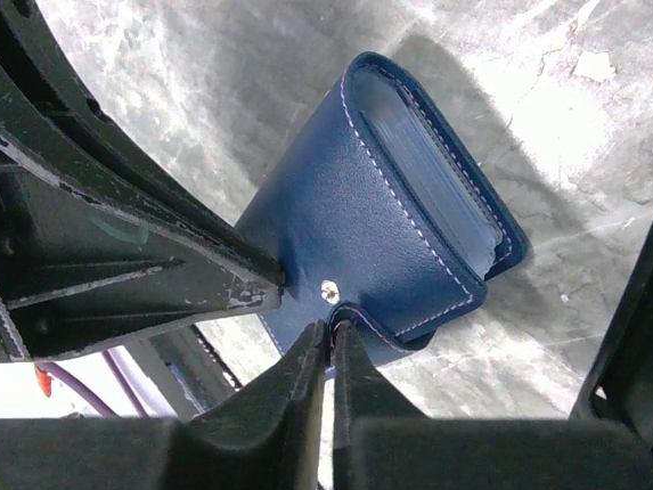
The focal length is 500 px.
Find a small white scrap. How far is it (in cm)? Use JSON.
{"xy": [594, 67], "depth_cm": 11.1}
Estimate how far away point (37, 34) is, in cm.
13.7
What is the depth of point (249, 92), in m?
0.194
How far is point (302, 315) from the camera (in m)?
0.173
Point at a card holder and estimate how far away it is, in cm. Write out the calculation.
Pixel: (378, 217)
Opposite edges: (294, 143), (434, 331)
Size in the image = √((434 - 294)² + (331 - 143)²) = 234 px
Real size ≈ 6.8 cm
Depth = focal length · real size / size in the image = 500 · 6.8 / 234 = 14.5 cm
